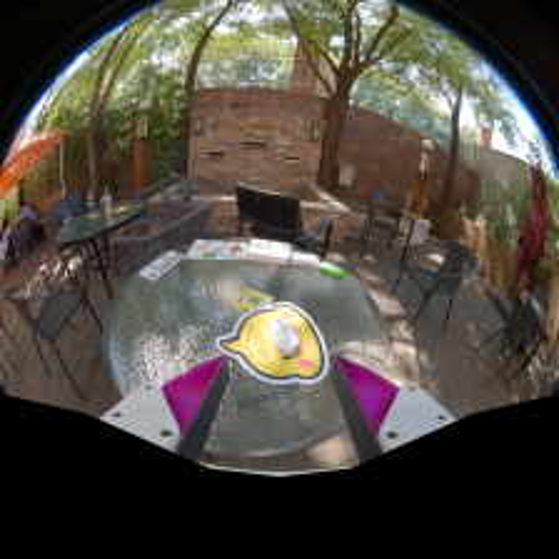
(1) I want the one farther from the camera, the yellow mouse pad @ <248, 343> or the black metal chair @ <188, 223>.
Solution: The black metal chair
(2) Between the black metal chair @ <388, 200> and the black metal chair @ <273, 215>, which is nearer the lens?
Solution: The black metal chair @ <273, 215>
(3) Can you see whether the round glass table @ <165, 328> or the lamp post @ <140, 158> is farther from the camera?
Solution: The lamp post
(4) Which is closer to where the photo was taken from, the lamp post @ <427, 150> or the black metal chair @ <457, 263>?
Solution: The black metal chair
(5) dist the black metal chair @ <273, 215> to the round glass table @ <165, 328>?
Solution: 97.4 centimetres
